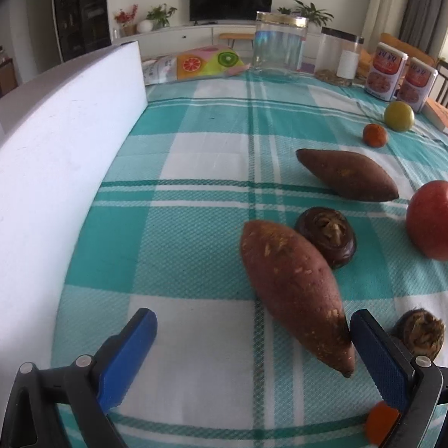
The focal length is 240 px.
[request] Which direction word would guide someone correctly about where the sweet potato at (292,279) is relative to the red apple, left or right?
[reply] left
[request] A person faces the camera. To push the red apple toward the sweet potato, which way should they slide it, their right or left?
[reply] right
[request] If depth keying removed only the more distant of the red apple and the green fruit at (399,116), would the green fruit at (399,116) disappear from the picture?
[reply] yes
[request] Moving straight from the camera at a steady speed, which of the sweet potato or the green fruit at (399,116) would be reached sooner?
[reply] the sweet potato
